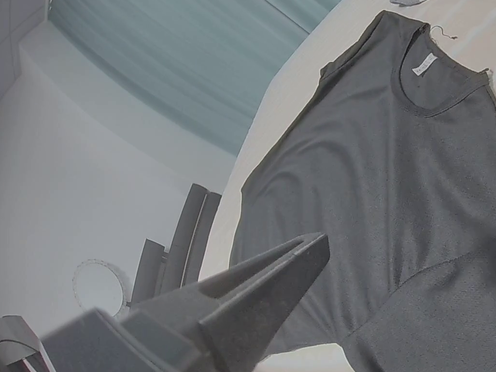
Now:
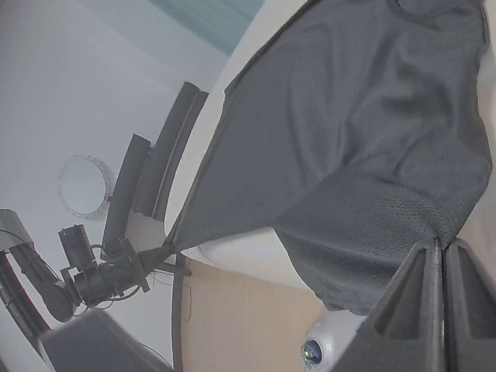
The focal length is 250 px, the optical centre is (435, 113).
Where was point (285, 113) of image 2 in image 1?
[315, 219]
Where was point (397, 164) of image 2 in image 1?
[455, 262]
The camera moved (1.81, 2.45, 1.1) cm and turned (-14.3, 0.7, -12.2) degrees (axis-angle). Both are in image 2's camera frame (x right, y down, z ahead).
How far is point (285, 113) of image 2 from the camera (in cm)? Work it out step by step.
Same point in image 1: (315, 219)
Lens distortion: too large to triangulate
Depth ≈ 28.0 cm
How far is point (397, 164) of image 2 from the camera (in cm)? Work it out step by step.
Same point in image 1: (455, 262)
Lens distortion: too large to triangulate
Depth ≈ 15.0 cm
